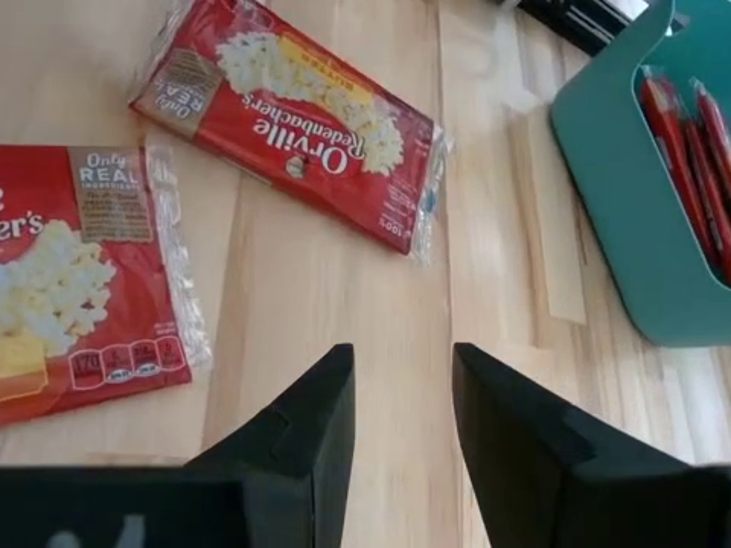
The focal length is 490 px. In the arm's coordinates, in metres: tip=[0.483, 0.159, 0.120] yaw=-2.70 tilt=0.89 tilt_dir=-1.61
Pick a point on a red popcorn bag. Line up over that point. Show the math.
Red popcorn bag: at (38, 309)
Spot straight below the gripper: (234, 421)
Offset right in the picture ≈ -0.080 m
Offset up in the picture ≈ 0.031 m
Picture right, in the arm's axes = (cos(yaw), sin(yaw)) = (cos(-2.70), sin(-2.70)) = (-0.904, -0.427)
Picture up, in the arm's axes = (-sin(yaw), cos(yaw)) = (0.427, -0.904)
Move = offset right * picture right + offset up * picture up = -0.080 * (-0.904, -0.427) + 0.031 * (0.427, -0.904) = (0.086, 0.006) m
New position = tip + move = (0.483, 0.159) + (0.086, 0.006) = (0.569, 0.165) m
Distance to move = sqrt(0.086^2 + 0.006^2) = 0.086 m
Lined up to begin with (within 0.02 m)? 0.086 >= 0.02, so no
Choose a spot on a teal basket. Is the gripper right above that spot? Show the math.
Teal basket: at (689, 312)
Spot straight below the gripper: (234, 421)
Offset right in the picture ≈ 0.313 m
Offset up in the picture ≈ 0.091 m
Picture right, in the arm's axes = (cos(yaw), sin(yaw)) = (cos(-2.70), sin(-2.70)) = (-0.904, -0.427)
Picture up, in the arm's axes = (-sin(yaw), cos(yaw)) = (0.427, -0.904)
Move = offset right * picture right + offset up * picture up = 0.313 * (-0.904, -0.427) + 0.091 * (0.427, -0.904) = (-0.244, -0.216) m
New position = tip + move = (0.483, 0.159) + (-0.244, -0.216) = (0.239, -0.057) m
Distance to move = sqrt((-0.244)^2 + (-0.216)^2) = 0.326 m
Lined up (within 0.02 m)? 0.326 >= 0.02, so no
